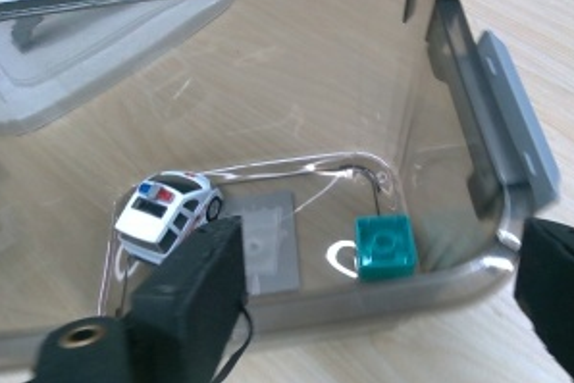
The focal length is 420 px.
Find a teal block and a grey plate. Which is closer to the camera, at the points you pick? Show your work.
Teal block: pixel (384, 247), depth ≈ 23.2 cm
Grey plate: pixel (266, 243), depth ≈ 26.8 cm
Depths: 23.2 < 26.8
Closer to the camera: teal block
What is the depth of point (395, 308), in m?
0.12
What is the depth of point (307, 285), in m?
0.26
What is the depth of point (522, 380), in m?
0.23
